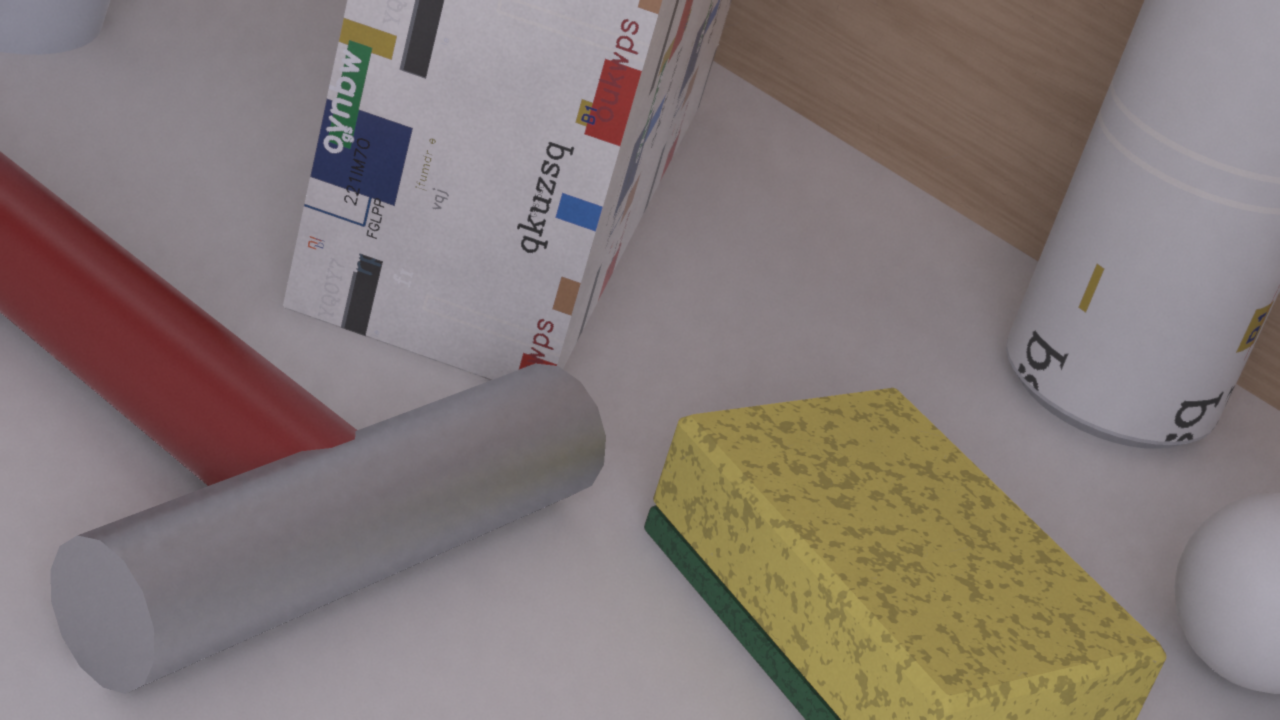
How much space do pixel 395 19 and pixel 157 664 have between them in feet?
0.477

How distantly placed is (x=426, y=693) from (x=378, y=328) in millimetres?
111

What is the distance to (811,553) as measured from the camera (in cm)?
41.1

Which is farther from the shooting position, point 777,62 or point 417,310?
point 777,62

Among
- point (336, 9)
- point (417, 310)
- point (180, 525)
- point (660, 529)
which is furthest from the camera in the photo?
point (336, 9)

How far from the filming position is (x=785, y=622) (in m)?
0.417

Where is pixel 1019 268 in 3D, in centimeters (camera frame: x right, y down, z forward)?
(9.9, -2.4, 59.6)

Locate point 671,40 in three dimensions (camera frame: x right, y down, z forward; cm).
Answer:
(0.7, -6.7, 48.2)

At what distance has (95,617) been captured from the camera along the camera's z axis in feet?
1.220

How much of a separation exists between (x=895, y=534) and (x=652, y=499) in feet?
0.198

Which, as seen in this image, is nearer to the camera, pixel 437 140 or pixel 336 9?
pixel 437 140

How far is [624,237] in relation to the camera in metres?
0.534

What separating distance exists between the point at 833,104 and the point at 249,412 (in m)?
0.267

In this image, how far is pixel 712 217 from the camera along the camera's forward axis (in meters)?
0.575

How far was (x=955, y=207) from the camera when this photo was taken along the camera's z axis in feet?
2.019

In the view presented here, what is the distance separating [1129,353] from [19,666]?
259 millimetres

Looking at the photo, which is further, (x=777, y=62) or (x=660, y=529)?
(x=777, y=62)

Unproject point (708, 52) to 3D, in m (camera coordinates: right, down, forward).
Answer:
(0.018, -0.080, 0.593)

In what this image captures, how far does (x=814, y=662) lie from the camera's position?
16.19 inches

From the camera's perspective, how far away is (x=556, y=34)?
0.444m

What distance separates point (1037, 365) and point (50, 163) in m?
0.229

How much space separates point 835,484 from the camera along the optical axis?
1.416 feet

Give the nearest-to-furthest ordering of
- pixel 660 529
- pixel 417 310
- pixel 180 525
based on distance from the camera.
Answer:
pixel 180 525, pixel 660 529, pixel 417 310
